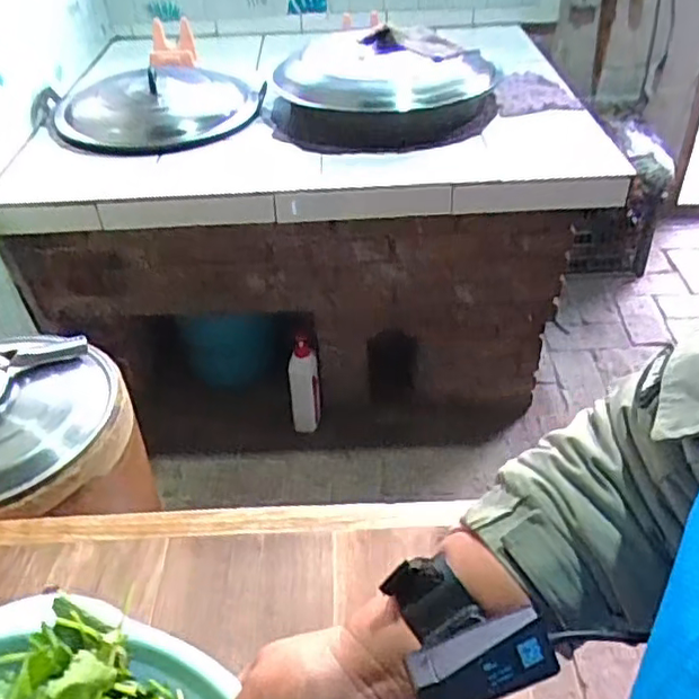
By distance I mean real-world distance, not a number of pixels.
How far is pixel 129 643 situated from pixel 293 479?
4.073ft

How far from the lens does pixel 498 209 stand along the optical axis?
138.3 centimetres

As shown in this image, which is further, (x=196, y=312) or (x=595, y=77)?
(x=595, y=77)

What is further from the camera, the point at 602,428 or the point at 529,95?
the point at 529,95

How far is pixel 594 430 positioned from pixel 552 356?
1.680 m

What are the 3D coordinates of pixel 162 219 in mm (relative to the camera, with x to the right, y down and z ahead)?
(-362, -252, 1351)

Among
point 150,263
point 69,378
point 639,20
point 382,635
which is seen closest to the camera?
point 382,635

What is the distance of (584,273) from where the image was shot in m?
2.266

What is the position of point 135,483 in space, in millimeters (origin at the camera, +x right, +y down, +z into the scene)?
(-299, 187, 975)

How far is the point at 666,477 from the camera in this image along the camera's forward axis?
33.7 centimetres

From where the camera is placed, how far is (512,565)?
369 mm

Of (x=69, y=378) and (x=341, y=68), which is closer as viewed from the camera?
(x=69, y=378)

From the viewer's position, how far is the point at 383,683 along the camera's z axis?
0.364 metres

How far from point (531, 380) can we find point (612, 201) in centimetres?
58.2

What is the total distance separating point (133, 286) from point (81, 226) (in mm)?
207

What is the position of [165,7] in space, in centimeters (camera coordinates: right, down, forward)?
(-49.0, -91.0, 185.2)

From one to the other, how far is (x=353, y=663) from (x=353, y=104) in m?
1.217

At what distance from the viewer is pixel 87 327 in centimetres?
162.1

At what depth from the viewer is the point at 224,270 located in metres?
1.488

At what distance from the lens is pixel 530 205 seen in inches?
53.28

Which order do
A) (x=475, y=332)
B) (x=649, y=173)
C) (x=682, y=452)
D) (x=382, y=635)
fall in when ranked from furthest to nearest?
(x=649, y=173) > (x=475, y=332) > (x=382, y=635) > (x=682, y=452)

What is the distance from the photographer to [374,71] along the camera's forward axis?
1506mm

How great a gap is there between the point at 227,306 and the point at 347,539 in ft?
3.106
